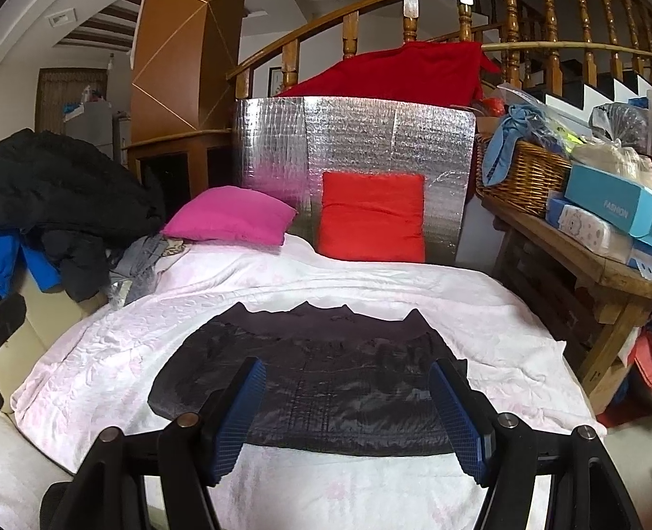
(1) checking depth order, the spot at (x=122, y=115) or the spot at (x=319, y=190) nearer the camera? Answer in a sentence.
Solution: The spot at (x=319, y=190) is in front.
(2) How far is the spot at (x=417, y=378) from where the picture was taken? Answer in a sentence.
Solution: The camera is 40.3 centimetres from the spot at (x=417, y=378).
(3) Any idea how far the spot at (x=319, y=190) is from the spot at (x=219, y=250)? Tell me briefly.
Solution: Around 52.5 centimetres, point to point.
